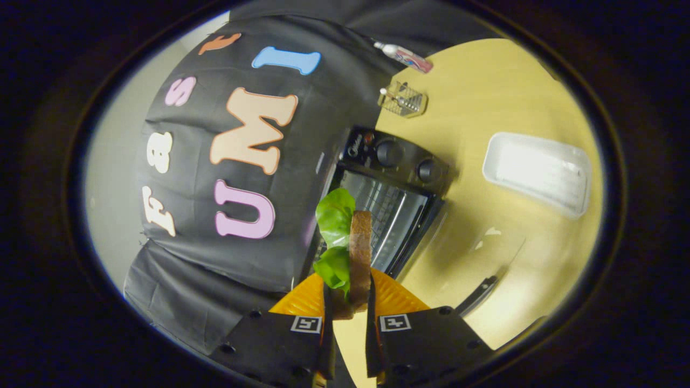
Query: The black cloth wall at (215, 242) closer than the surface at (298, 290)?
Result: nope
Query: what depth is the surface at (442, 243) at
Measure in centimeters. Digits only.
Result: 27.1
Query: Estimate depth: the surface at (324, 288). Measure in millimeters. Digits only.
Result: 99
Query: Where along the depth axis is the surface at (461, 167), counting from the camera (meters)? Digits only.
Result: 0.261
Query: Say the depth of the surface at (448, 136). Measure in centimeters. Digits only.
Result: 30.1
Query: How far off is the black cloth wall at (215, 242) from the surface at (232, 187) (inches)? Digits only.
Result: 14.7
